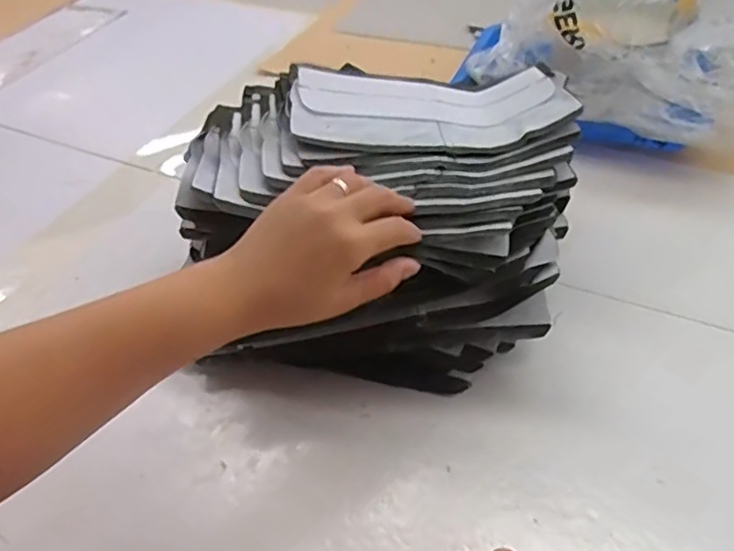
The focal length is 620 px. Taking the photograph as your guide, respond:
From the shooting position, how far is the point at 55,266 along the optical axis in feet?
2.04

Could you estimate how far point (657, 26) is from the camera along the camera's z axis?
0.67 m

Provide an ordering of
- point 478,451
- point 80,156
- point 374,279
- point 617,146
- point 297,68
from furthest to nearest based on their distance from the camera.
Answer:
point 80,156 > point 617,146 > point 297,68 > point 478,451 > point 374,279

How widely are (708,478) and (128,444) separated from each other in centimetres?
40.2

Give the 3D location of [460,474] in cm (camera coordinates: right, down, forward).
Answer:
(6.3, 13.4, 41.4)

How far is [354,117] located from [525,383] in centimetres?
24.6

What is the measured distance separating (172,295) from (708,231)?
1.511 ft

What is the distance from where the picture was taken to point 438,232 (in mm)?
416

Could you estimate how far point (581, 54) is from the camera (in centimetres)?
60.3

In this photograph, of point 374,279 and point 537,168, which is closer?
point 374,279

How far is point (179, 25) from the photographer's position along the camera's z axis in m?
1.00

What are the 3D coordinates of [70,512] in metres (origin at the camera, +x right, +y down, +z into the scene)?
(-0.200, 0.160, 0.415)

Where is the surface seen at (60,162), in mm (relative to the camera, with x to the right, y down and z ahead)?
(-366, -135, 736)

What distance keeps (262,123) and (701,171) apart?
0.43m

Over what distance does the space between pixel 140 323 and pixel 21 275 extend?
36.1cm

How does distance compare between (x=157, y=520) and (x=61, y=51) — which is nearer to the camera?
(x=157, y=520)

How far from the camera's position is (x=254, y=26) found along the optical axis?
1.03 m

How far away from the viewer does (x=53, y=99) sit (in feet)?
3.13

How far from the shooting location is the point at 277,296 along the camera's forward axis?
0.35 meters

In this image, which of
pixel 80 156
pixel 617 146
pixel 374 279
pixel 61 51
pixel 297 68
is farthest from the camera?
pixel 61 51

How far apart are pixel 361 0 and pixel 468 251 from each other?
2.332 ft

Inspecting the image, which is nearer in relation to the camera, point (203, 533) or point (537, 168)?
point (203, 533)

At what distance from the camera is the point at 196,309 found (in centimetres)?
33.7
